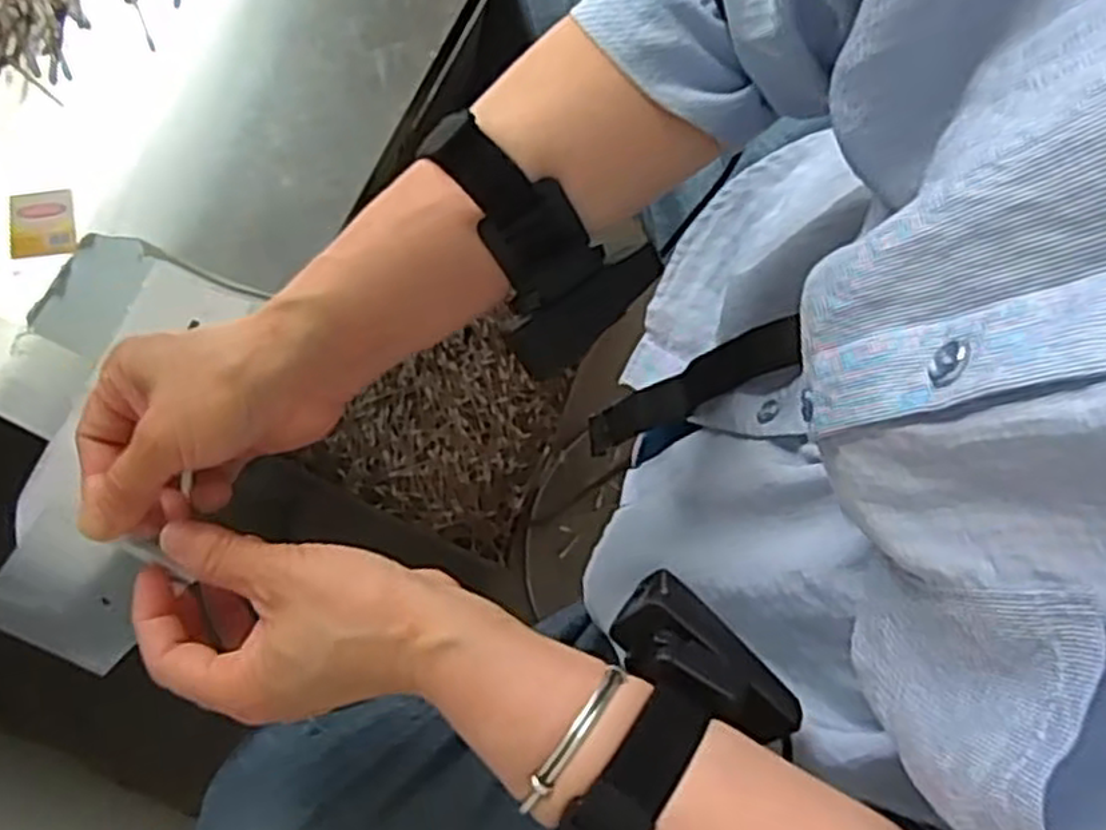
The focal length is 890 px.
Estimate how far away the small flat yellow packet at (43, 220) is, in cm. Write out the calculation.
Endpoints: (43, 191), (43, 257)
Actual span ≈ 4.0 cm
Span in the image = 257 - 191 = 66 px
Depth = focal length * actual span / span in the image = 890 * 4.0 / 66 = 53.9 cm
